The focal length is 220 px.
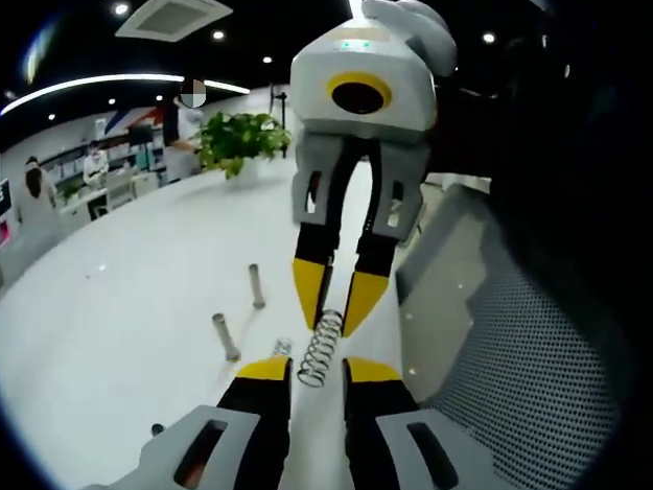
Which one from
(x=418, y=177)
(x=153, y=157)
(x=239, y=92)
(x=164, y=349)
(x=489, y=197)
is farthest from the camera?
(x=239, y=92)

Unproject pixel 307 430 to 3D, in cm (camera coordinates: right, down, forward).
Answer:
(-1.4, 14.7, 13.0)

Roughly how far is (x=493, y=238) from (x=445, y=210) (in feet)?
0.341

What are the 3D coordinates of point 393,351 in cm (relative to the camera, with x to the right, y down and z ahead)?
(7.1, 11.2, 20.8)

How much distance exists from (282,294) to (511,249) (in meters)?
0.272

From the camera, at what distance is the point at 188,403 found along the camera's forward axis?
5.16 inches

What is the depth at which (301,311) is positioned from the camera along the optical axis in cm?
25.7

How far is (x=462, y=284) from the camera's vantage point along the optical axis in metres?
0.203

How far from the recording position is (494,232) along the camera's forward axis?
0.180 m

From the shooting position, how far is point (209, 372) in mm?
167

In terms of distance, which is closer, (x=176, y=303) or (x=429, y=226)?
(x=176, y=303)

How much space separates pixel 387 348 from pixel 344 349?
1.84 inches

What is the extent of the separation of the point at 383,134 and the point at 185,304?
296 mm

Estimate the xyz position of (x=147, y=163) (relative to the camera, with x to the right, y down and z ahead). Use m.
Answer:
(-2.898, -1.376, 2.558)

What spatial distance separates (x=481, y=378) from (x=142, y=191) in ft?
10.671

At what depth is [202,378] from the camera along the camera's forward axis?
0.159 metres

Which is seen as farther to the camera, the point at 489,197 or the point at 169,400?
the point at 489,197

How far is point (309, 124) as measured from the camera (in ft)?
0.385

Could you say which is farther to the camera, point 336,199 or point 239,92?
point 239,92

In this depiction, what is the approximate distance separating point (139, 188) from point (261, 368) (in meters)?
3.125

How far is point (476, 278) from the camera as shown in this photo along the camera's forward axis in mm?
185

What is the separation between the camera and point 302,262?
131 mm

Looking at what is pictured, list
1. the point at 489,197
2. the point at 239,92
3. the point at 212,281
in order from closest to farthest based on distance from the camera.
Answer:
the point at 489,197
the point at 212,281
the point at 239,92
